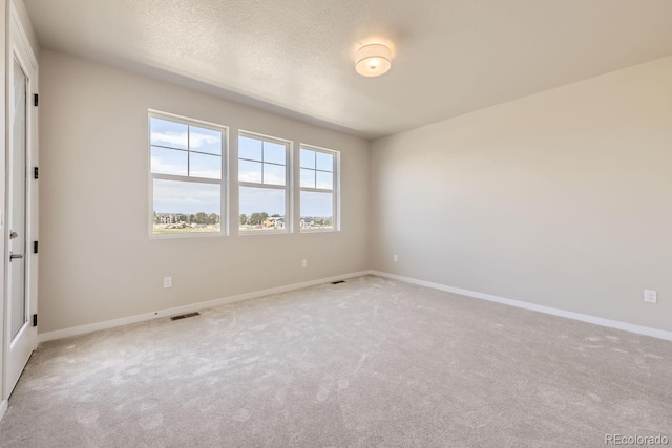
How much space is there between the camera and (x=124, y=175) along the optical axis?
2.95 m

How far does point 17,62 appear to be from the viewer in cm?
204

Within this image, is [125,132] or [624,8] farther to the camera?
[125,132]

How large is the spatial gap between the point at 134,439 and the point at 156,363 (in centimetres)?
82

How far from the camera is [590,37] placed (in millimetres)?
2361

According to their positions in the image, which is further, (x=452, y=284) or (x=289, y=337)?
(x=452, y=284)

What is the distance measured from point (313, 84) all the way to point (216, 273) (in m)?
2.57

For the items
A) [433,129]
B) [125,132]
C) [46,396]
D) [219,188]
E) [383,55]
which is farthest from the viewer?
[433,129]

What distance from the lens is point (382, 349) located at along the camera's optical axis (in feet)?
7.97

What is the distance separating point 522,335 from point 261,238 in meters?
3.26

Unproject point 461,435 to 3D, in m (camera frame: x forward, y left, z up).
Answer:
(1.48, -0.65, -1.10)

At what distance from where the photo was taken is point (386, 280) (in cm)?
500

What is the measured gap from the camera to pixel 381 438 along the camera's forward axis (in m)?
1.47

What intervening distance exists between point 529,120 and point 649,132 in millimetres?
1074

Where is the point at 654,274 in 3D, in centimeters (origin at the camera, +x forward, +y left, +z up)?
(277, -310, -49)

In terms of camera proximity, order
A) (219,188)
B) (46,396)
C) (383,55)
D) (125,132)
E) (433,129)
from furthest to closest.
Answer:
(433,129) → (219,188) → (125,132) → (383,55) → (46,396)

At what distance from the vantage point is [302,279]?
455cm

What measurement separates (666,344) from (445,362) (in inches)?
84.0

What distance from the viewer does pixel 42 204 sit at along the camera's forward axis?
2.55 metres

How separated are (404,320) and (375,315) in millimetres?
338

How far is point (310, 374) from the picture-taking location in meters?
2.06

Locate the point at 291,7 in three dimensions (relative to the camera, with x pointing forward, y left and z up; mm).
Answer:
(2055, 321, 1558)

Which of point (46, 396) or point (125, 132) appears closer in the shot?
point (46, 396)
